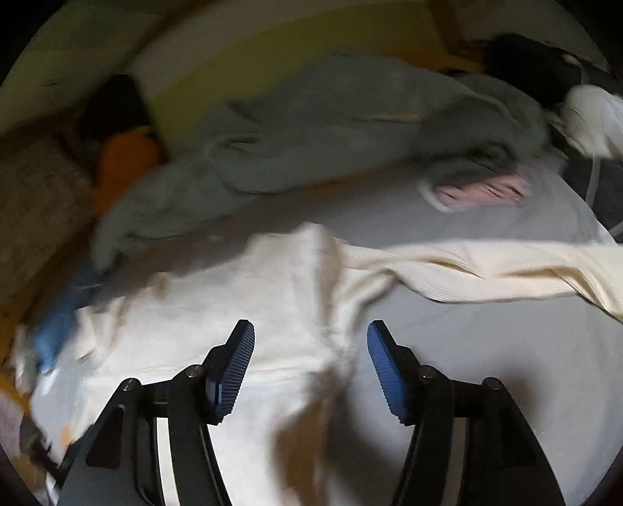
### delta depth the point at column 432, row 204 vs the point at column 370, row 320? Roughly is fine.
My estimate is 84 millimeters.

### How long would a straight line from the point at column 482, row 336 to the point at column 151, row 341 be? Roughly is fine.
About 384 millimeters apart.

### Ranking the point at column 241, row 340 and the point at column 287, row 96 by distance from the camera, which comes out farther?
The point at column 287, row 96, by depth.

